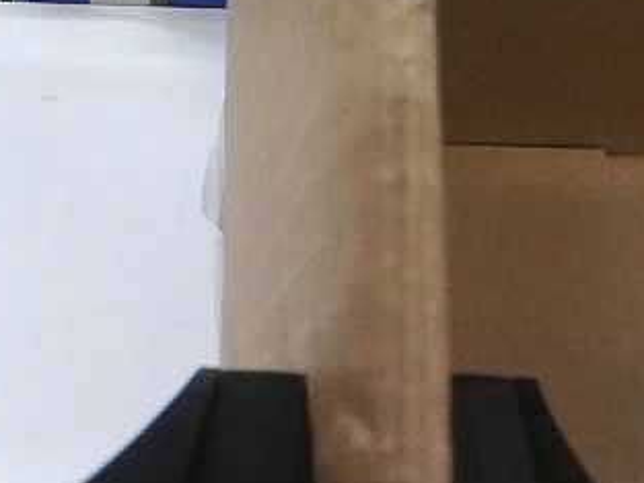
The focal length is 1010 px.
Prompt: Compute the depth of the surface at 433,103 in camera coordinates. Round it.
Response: About 9 centimeters.

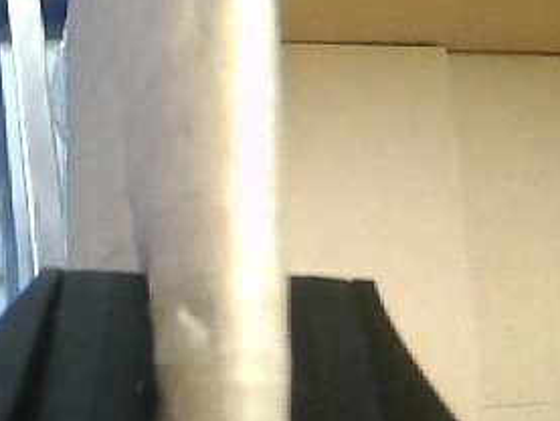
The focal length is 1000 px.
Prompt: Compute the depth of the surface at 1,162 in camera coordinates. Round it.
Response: About 50 centimeters.

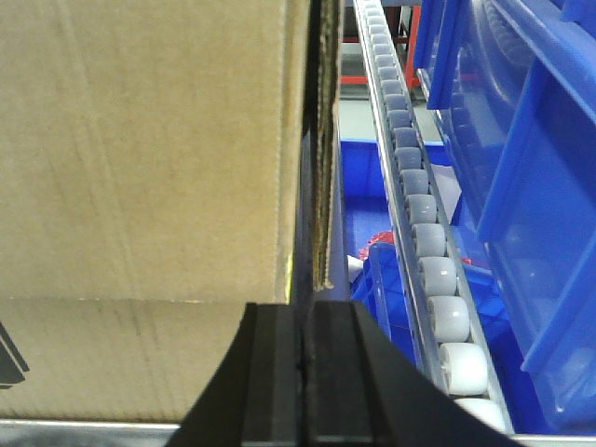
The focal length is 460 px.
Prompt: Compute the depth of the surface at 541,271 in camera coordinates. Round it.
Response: About 27 centimeters.

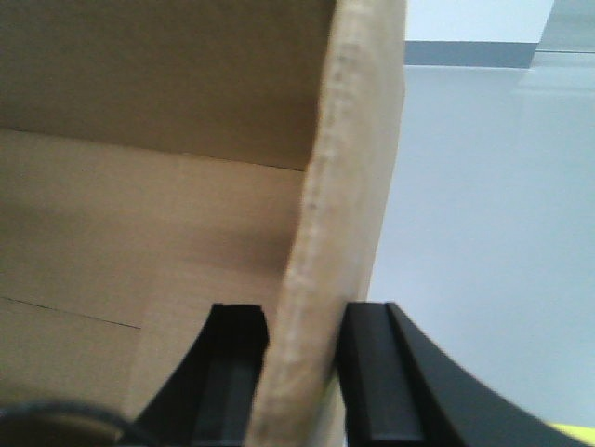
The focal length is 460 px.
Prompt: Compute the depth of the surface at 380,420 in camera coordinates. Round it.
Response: About 8 centimeters.

